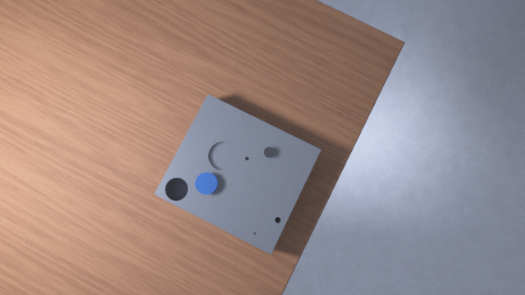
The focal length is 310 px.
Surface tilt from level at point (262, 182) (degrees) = 0 degrees
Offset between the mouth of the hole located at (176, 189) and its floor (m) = 0.033 metres
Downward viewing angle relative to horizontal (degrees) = 83 degrees
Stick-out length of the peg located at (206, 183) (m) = 0.010 metres
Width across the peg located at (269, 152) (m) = 0.018 metres
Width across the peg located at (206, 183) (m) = 0.036 metres
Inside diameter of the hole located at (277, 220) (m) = 0.010 metres
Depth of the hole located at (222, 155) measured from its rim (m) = 0.005 metres
